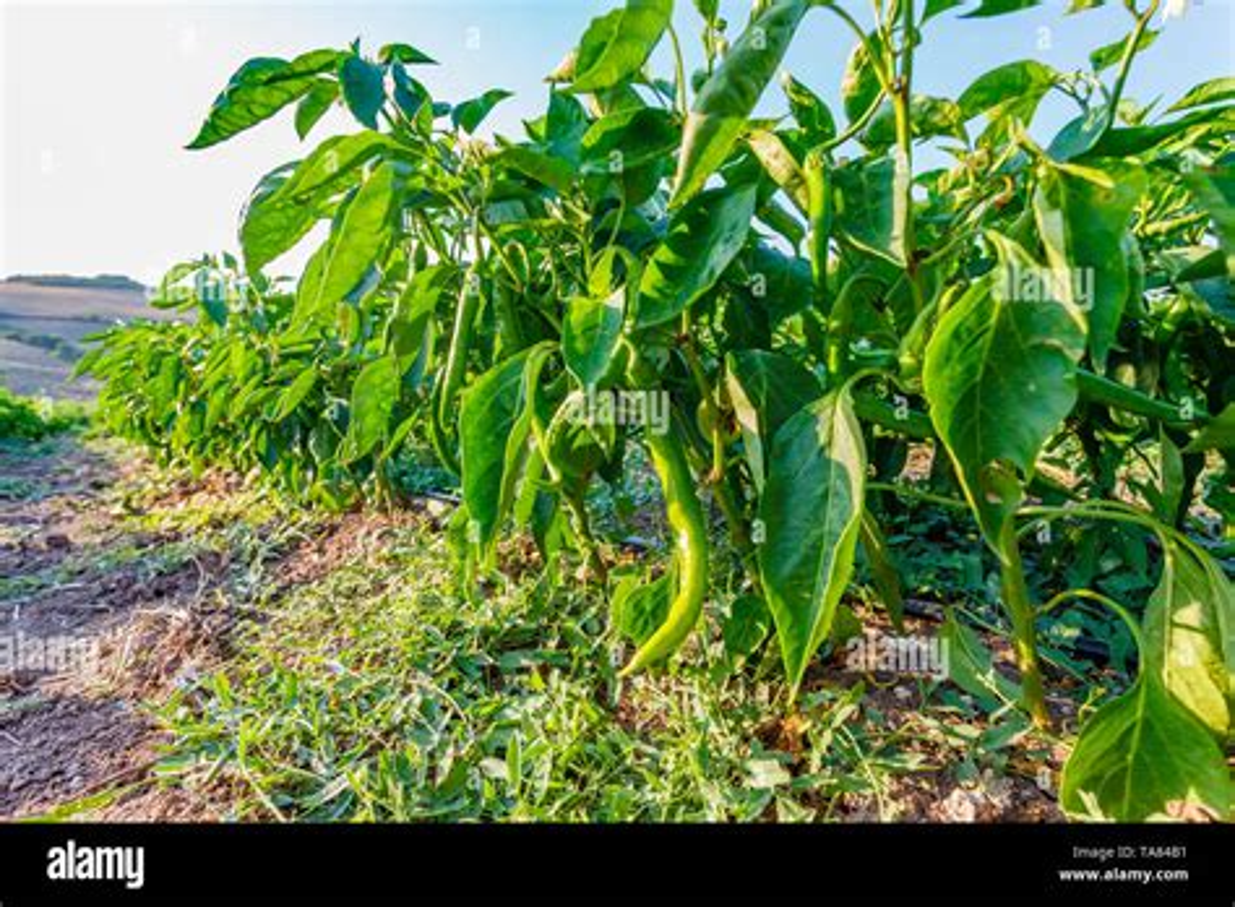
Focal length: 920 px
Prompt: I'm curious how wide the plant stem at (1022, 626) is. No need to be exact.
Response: 11 mm or so.

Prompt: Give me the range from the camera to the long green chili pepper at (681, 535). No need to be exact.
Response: Roughly 491 mm from the viewpoint.

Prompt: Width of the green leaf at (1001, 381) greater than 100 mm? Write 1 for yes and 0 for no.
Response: 0

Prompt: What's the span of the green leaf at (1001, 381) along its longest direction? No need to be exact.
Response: Estimated 119 mm.

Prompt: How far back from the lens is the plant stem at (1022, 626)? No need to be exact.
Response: Roughly 485 mm from the viewpoint.

